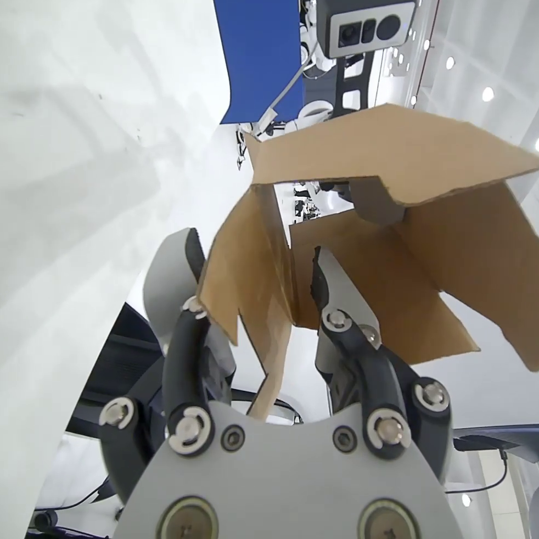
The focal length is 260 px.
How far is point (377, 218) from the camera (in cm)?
17.5
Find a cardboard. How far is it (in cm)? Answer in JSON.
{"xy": [465, 240], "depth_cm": 10.9}
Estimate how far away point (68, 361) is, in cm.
18.6
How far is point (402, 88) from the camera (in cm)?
683.0
